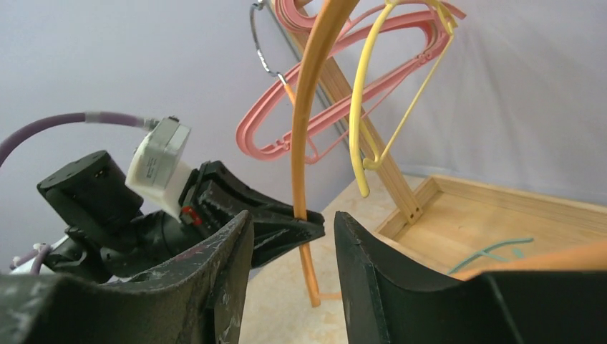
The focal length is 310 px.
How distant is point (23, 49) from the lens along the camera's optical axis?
648 mm

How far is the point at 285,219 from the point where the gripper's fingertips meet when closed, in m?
0.138

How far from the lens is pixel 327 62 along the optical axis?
573 mm

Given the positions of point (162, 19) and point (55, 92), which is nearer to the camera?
point (55, 92)

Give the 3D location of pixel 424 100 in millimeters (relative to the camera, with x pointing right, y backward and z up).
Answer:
(296, -757, 180)

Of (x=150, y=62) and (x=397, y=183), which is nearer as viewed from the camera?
(x=397, y=183)

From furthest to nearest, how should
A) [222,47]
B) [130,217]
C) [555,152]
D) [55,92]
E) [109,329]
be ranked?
1. [222,47]
2. [55,92]
3. [555,152]
4. [130,217]
5. [109,329]

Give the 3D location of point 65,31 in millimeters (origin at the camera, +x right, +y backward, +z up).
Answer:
(-529, -678, 317)

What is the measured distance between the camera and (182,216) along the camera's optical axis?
0.806 ft

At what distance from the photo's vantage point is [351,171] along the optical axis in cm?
112.7

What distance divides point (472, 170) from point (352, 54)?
43.2 cm

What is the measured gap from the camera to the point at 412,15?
1.712 ft

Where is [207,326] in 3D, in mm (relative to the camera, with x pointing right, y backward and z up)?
(-23, -75, -37)

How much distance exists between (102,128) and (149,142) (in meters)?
0.638

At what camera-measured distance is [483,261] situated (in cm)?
58.0

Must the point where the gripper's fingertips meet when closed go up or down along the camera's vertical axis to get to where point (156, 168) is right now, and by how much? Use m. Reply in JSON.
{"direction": "up", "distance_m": 0.024}

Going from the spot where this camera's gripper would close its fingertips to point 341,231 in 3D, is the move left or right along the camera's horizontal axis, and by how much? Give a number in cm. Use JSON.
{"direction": "right", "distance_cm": 2.0}

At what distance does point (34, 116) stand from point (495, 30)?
3.095ft

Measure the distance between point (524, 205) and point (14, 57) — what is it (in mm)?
1086

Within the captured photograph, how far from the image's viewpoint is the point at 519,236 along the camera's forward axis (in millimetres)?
582

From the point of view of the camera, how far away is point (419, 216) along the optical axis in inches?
29.86

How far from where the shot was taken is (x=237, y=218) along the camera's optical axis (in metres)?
0.126

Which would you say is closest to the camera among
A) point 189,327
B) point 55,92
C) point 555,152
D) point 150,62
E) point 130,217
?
point 189,327

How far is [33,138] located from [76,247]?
554mm

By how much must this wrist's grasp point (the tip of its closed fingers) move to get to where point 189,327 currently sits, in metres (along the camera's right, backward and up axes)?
(-0.019, 0.087, -0.011)

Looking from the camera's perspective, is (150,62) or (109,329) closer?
(109,329)

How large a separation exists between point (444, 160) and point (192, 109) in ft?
2.277
